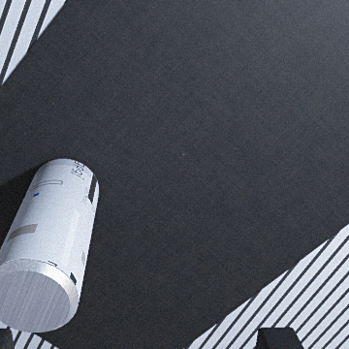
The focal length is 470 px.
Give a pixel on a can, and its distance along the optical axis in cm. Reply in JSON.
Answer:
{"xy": [45, 250], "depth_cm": 25.3}

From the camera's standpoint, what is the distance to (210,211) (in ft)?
1.275

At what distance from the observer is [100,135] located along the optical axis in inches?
13.86

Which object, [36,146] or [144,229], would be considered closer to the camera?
[36,146]

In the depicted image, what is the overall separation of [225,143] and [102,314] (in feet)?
0.667

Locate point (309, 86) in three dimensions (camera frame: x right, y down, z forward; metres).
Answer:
(0.097, -0.064, 0.344)

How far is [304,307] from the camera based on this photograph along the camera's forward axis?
445mm

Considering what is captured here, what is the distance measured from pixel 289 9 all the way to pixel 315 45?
0.032 meters

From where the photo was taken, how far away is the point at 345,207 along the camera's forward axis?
0.393m

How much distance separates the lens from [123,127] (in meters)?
0.350

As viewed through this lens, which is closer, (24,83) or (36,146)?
(24,83)

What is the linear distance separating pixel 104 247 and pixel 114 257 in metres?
0.014

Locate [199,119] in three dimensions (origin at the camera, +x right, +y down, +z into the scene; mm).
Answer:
(19, -41, 351)

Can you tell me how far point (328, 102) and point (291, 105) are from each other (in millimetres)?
27

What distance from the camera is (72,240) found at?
27.6 cm

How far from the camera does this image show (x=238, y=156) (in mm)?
367

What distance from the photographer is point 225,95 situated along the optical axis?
0.343 metres

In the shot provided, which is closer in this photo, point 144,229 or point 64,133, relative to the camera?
point 64,133
